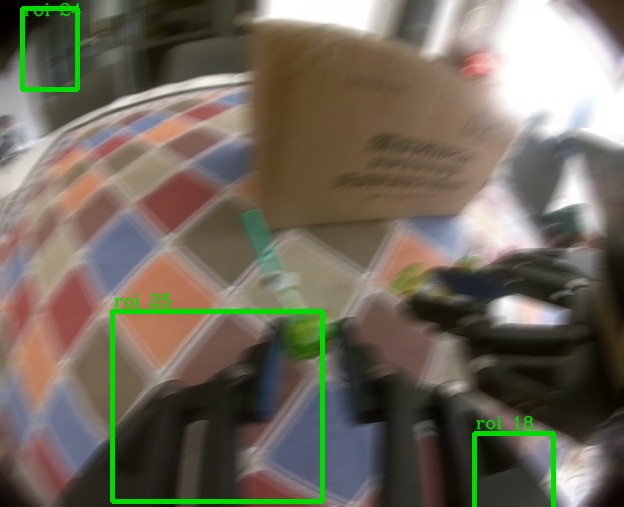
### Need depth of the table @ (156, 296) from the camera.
Roughly 14.9 cm

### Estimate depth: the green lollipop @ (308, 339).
Roughly 10.6 cm

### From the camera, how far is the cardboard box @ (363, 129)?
Roughly 11.8 cm

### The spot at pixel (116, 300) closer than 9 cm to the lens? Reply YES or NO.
NO

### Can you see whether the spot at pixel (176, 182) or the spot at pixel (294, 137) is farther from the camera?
The spot at pixel (176, 182)

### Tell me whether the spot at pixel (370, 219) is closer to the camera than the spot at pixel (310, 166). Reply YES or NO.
NO

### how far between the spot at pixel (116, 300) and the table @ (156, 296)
Roughly 4.0 cm

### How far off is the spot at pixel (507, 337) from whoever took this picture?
Roughly 7.5 cm

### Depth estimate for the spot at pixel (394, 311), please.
Roughly 17.0 cm

